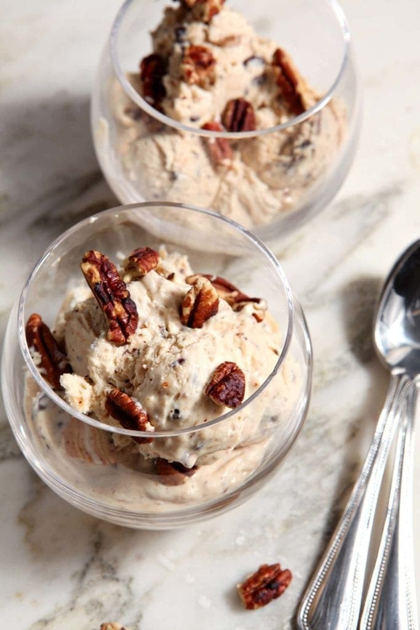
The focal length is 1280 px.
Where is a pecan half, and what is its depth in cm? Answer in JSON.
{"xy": [110, 296], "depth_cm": 39.4}
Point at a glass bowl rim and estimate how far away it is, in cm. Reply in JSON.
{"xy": [165, 433], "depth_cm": 36.4}
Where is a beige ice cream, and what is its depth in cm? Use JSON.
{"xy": [163, 392], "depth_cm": 38.0}
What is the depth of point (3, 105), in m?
0.52
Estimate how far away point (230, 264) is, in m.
0.47
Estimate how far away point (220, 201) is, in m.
0.46
